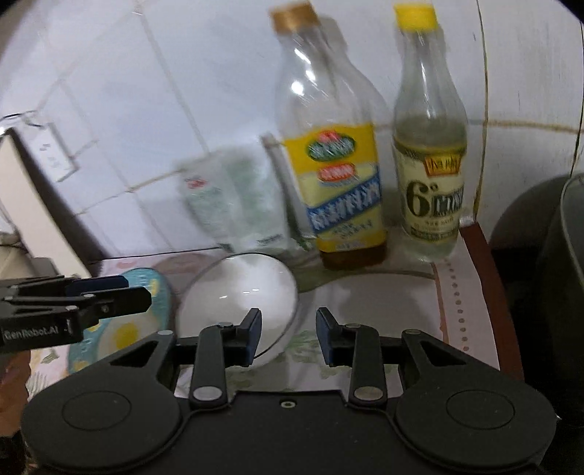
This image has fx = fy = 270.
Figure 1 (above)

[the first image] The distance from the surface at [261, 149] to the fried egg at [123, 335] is 27.2 centimeters.
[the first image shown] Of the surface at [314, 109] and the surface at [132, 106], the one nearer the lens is the surface at [314, 109].
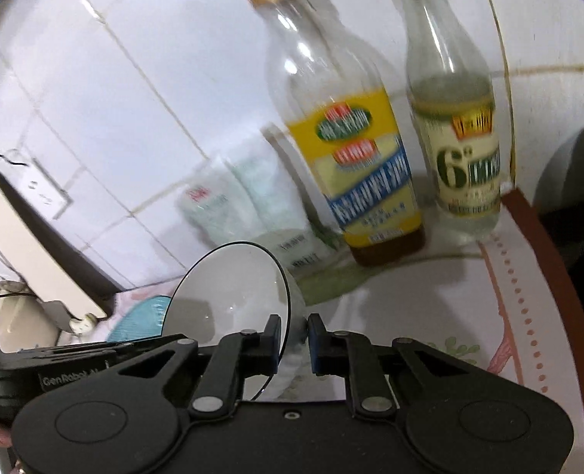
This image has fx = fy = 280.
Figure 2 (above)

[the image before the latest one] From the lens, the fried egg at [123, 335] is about 27.6 centimeters away.
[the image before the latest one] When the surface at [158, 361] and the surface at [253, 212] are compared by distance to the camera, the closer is the surface at [158, 361].
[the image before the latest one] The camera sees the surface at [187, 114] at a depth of 25.0 centimeters.
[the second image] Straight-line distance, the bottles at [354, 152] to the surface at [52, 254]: 48.5 centimeters.
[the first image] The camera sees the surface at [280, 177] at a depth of 27.0 centimeters.
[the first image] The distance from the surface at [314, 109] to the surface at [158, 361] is 18.0 centimeters.
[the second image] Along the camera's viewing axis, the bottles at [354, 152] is 18.1 centimeters out.
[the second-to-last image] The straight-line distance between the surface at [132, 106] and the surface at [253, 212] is 19.2 centimeters.
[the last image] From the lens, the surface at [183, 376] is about 6.9 centimeters away.
